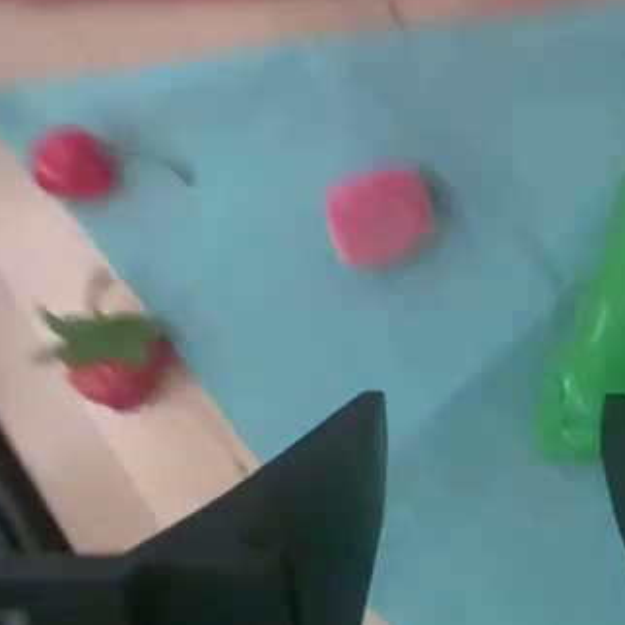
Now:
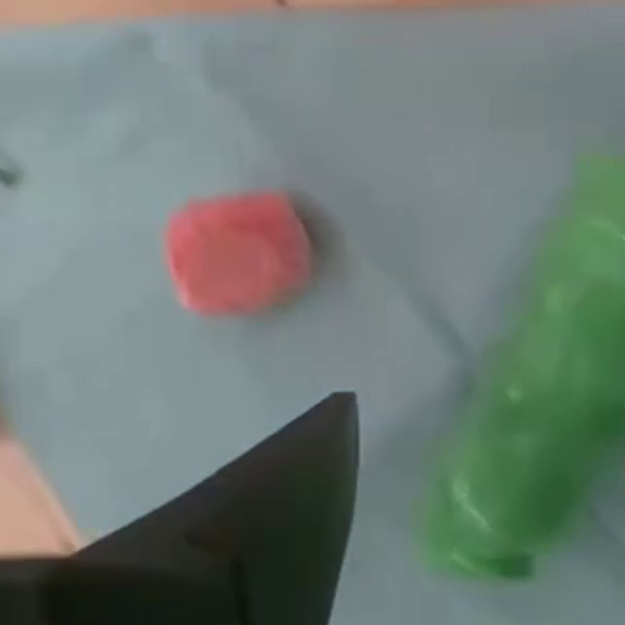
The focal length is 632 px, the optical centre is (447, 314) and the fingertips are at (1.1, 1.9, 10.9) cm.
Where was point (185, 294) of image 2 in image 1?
[342, 251]
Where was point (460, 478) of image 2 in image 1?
[569, 373]
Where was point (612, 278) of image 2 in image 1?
out of view
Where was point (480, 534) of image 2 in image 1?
[583, 415]
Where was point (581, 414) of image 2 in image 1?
out of view
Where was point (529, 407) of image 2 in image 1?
[619, 318]
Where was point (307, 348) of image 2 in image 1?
[434, 291]
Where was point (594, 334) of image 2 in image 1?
out of view
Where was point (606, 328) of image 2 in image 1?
out of view
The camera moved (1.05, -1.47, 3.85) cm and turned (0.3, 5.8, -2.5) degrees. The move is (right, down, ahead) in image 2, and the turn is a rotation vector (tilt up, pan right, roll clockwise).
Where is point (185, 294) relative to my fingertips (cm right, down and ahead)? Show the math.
Match in image 1: (342, 251)
Lens distortion: small
Corrected for the turn = (342, 251) rotated by (-0.3, -5.8, 2.5) degrees = (278, 247)
Shift in x = 278 - 185 = 93 px
Pixels from centre = 278 - 447 = -169 px
Depth = (focal length * move right - pixels from centre * move ahead) / shift = (632 * 1.05 - (-169) * 3.85) / 93 = (663.6 - (-650.65)) / 93 = 1314.25 / 93 = 14.1 cm
Right of the camera = (x - centre x) * depth / focal length = (185 - 447) * 14.1 / 632 = -5.8 cm
Down from the camera = (y - centre y) * depth / focal length = (294 - 314) * 14.1 / 632 = -0.4 cm
Offset = (right, down, depth) - fingertips = (-5.8, -0.4, 14.1) - (1.1, 1.9, 10.9) = (-6.9, -2.3, 3.2) cm
Between the fingers? no
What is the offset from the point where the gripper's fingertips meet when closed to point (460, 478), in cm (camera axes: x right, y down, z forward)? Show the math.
Match in image 1: (569, 373)
Lens distortion: small
Corrected for the turn = (569, 373) rotated by (-0.3, -5.8, 2.5) degrees = (501, 379)
Shift in y = 379 - 478 = -99 px
Pixels from centre = 379 - 314 = 65 px
Depth = (focal length * move down - pixels from centre * move ahead) / shift = (632 * (-1.47) - 65 * 3.85) / (-99) = (-929.04 - 250.25) / (-99) = -1179.29 / (-99) = 11.9 cm
Right of the camera = (x - centre x) * depth / focal length = (460 - 447) * 11.9 / 632 = 0.2 cm
Down from the camera = (y - centre y) * depth / focal length = (478 - 314) * 11.9 / 632 = 3.1 cm
Offset = (right, down, depth) - fingertips = (0.2, 3.1, 11.9) - (1.1, 1.9, 10.9) = (-0.9, 1.2, 1.0) cm
Between the fingers? maybe
